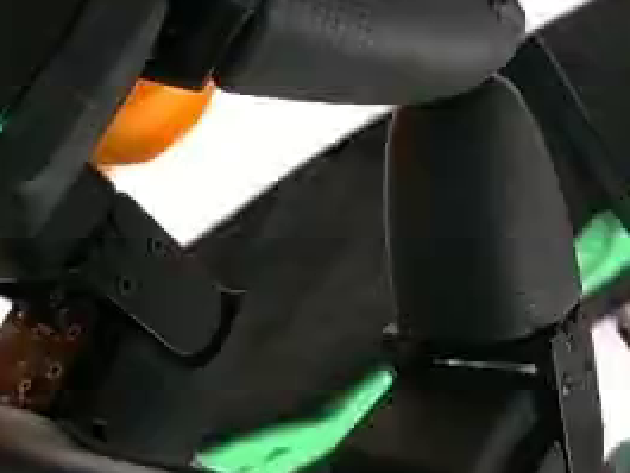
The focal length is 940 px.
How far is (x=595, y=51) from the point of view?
86.8cm

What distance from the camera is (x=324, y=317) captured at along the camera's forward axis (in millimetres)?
807

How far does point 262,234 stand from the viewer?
0.832 metres

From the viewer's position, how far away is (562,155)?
0.844 metres

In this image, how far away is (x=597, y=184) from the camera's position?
2.725 feet

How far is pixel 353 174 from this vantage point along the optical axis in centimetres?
82.6

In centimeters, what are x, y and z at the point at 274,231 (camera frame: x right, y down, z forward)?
(-3.2, -0.3, 82.4)

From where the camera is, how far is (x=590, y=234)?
0.834 m

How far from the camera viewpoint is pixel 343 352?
817mm

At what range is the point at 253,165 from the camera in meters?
0.497
